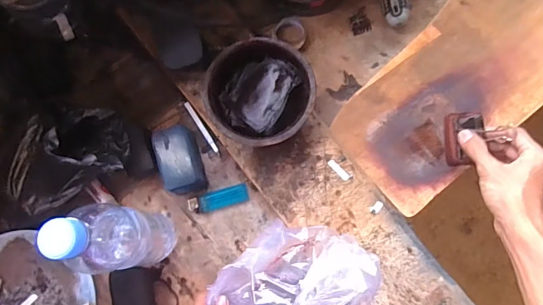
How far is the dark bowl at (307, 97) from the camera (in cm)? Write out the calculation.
Endpoints: (201, 92), (316, 92)
Physical size ≈ 15.3 cm
Size in pixels = 316 - 201 = 115 px
Focal length ≈ 400 px
Depth = focal length · physical size / size in pixels = 400 · 15.3 / 115 = 53.2 cm
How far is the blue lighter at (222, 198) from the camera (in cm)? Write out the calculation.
Endpoints: (188, 208), (248, 191)
Physical size ≈ 8.4 cm
Size in pixels = √((248 - 188)² + (208 - 191)²) = 62 px
Depth = focal length · physical size / size in pixels = 400 · 8.4 / 62 = 54.2 cm
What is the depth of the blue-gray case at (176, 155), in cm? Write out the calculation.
Endpoints: (169, 126), (189, 194)
Physical size ≈ 9.3 cm
Size in pixels = √((189 - 169)² + (194 - 126)²) = 71 px
Depth = focal length · physical size / size in pixels = 400 · 9.3 / 71 = 52.4 cm
